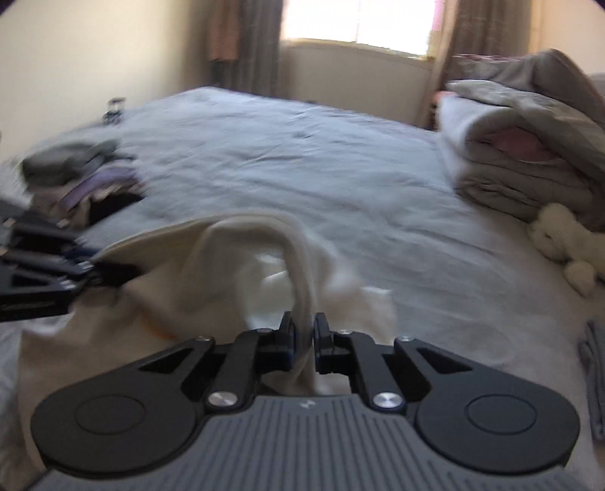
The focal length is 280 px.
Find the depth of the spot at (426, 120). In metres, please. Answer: 1.92 m
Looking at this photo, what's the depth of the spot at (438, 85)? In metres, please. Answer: 1.74 m
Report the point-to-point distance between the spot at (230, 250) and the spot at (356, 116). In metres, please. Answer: 1.32 m
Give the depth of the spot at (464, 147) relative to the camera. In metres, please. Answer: 0.56 m
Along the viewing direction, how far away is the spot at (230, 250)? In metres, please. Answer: 0.13 m
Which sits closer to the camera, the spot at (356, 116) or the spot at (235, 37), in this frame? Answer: The spot at (356, 116)
